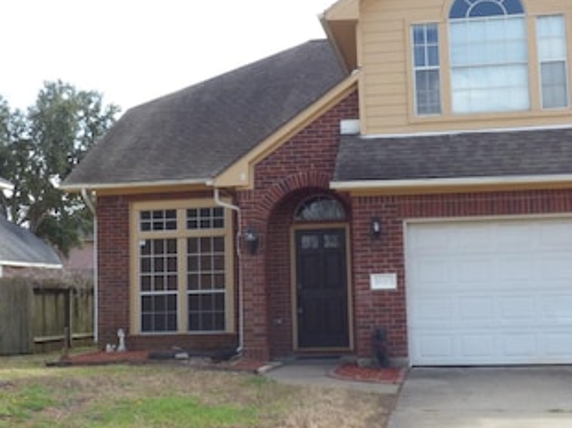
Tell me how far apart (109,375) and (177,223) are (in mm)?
4926

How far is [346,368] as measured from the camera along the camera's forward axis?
37.8ft

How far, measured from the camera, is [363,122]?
12477 mm

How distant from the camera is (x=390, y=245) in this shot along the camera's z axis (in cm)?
1174

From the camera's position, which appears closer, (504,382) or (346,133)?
(504,382)

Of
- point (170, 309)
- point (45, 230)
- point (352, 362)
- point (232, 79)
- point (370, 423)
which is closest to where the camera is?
point (370, 423)

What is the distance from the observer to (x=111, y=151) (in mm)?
16291

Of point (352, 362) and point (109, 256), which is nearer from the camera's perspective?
point (352, 362)

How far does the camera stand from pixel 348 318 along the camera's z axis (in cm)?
1351

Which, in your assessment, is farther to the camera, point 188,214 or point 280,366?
point 188,214

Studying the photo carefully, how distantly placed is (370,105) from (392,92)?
1.27ft

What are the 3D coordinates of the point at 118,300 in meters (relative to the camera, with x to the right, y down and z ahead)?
(-3.07, 1.59, 15.10)

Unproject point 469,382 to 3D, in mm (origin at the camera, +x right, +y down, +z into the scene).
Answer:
(2307, 2121, 10293)

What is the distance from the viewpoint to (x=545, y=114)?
39.5ft

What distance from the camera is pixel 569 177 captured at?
11150mm

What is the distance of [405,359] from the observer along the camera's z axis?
11656 mm

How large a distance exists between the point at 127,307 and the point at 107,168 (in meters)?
2.66

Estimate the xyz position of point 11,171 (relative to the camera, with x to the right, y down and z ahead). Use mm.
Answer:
(-14651, -2266, 43898)

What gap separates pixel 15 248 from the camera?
32.0m

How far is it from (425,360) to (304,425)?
4564mm

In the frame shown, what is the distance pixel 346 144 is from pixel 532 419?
18.3 ft

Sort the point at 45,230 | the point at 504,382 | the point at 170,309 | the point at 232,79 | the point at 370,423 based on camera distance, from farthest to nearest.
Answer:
the point at 45,230 > the point at 232,79 > the point at 170,309 > the point at 504,382 > the point at 370,423

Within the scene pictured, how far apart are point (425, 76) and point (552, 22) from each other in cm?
205
